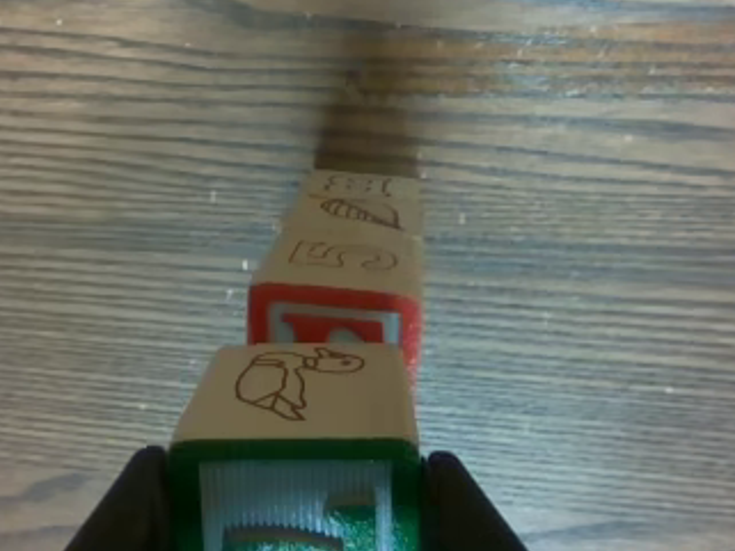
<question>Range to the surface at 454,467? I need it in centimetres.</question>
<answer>around 9 centimetres</answer>
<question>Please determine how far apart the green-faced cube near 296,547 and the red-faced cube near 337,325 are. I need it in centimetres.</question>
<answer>around 5 centimetres</answer>
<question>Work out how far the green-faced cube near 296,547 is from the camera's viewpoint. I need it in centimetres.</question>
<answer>around 9 centimetres</answer>
